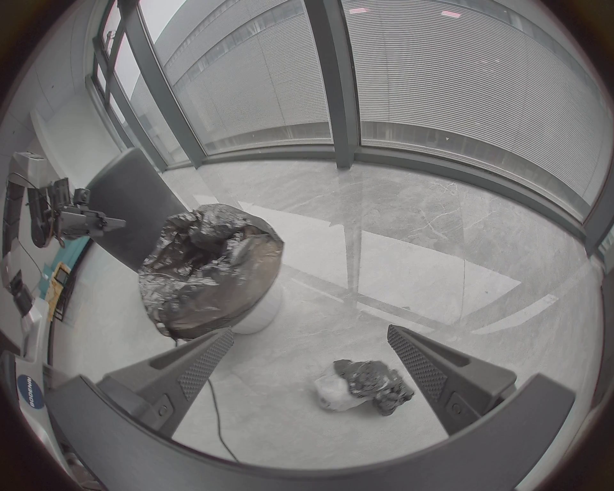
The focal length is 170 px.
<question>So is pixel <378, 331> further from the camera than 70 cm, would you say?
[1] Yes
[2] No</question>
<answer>2</answer>
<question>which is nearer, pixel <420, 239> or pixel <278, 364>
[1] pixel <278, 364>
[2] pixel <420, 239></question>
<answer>1</answer>
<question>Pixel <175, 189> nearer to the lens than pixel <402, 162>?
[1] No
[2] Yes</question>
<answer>1</answer>
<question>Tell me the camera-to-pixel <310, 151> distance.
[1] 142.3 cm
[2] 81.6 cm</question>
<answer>2</answer>
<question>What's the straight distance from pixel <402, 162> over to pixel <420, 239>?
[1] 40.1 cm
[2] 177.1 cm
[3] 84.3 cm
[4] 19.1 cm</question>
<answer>1</answer>
